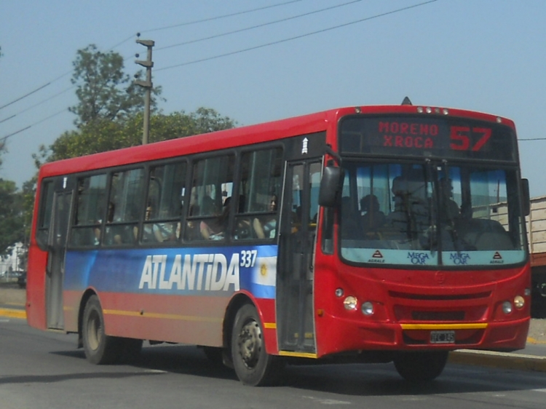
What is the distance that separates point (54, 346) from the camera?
60.1 feet

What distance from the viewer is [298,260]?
10.9 meters

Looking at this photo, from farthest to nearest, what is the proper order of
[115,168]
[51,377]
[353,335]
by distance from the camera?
[115,168]
[51,377]
[353,335]

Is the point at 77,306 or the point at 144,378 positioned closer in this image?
the point at 144,378

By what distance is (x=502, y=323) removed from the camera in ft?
35.5

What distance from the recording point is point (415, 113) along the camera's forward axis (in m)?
10.9

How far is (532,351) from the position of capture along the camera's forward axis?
16750 millimetres

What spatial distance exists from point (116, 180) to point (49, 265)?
7.90 ft

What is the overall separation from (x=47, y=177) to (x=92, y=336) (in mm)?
3403

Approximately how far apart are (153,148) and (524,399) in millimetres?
6305

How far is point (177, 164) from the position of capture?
533 inches

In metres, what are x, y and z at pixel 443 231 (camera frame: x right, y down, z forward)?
(1.76, 0.27, 10.71)

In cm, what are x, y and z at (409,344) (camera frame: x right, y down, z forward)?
(137, 140, 1040)

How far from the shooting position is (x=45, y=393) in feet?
35.4

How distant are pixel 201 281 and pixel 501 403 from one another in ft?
13.6

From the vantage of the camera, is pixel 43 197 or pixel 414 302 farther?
pixel 43 197

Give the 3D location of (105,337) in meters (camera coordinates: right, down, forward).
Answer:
(-2.41, 1.90, 14.90)

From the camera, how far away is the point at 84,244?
15703mm

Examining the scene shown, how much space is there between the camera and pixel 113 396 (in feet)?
34.9

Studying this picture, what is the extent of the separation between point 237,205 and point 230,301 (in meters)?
1.12

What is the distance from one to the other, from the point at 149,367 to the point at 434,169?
18.2ft

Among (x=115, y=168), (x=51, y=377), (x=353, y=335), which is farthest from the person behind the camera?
(x=115, y=168)

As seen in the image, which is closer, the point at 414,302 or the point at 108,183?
the point at 414,302
